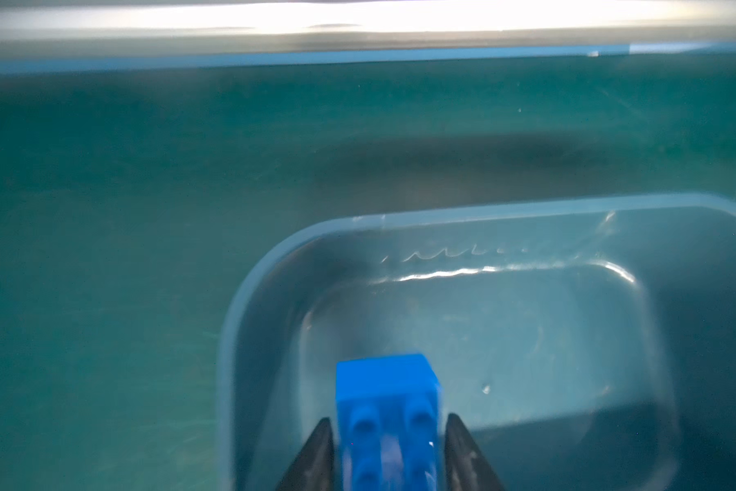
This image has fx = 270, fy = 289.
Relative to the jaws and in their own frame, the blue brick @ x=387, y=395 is 0.1 cm right, 2.3 cm up and 0.8 cm back.
